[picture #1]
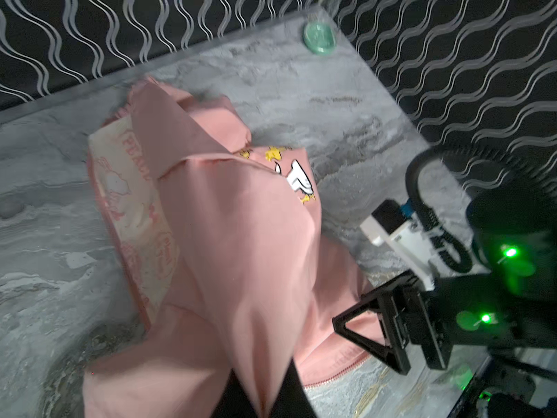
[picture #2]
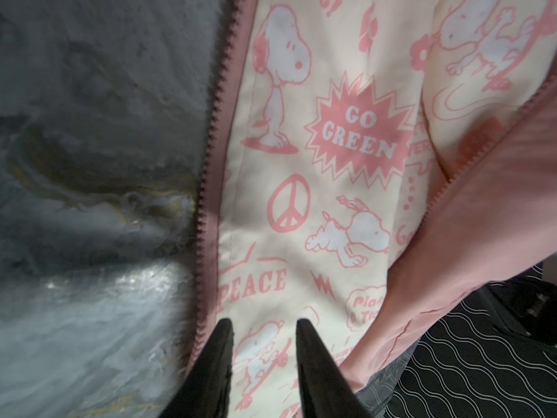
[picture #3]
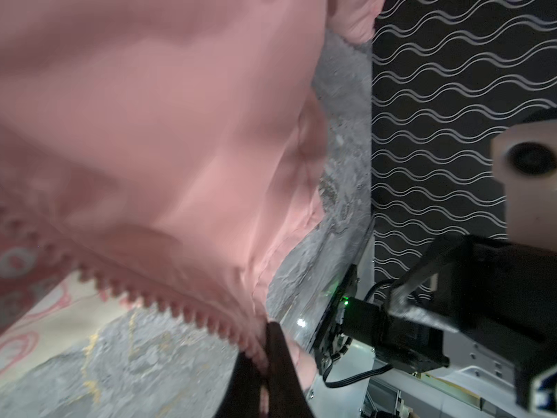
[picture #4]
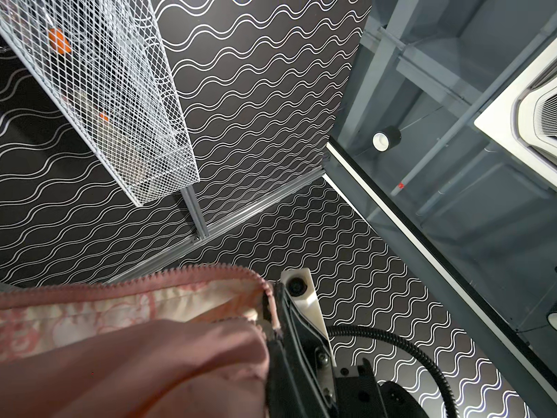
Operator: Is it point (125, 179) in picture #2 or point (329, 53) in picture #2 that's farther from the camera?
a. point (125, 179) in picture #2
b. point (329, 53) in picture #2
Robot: b
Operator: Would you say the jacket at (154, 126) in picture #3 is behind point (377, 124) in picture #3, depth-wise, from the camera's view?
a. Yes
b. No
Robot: b
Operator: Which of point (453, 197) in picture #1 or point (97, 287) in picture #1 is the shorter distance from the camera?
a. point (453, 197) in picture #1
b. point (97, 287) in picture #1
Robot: b
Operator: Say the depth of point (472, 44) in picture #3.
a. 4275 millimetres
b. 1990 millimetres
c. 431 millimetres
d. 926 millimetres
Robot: c
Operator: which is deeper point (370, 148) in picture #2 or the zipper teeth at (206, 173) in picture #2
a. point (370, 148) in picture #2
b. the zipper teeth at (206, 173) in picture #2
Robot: a
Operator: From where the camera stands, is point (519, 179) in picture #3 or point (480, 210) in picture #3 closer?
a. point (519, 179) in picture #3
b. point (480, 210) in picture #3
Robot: a
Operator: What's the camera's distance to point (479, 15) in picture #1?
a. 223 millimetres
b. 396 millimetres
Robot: b
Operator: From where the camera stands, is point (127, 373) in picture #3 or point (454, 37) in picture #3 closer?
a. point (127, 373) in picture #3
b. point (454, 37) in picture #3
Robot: a
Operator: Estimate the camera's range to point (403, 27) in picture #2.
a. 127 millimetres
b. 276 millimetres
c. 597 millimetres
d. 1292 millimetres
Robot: a
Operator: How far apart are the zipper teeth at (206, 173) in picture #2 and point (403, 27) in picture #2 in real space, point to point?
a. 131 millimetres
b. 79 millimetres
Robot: a
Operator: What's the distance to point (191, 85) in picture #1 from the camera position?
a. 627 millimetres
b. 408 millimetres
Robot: b
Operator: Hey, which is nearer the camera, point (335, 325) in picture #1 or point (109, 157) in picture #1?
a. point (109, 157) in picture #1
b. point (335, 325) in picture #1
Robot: b
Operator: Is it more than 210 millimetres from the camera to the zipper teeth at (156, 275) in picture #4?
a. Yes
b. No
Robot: b
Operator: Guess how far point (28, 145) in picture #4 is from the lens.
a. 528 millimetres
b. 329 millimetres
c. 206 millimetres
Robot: b
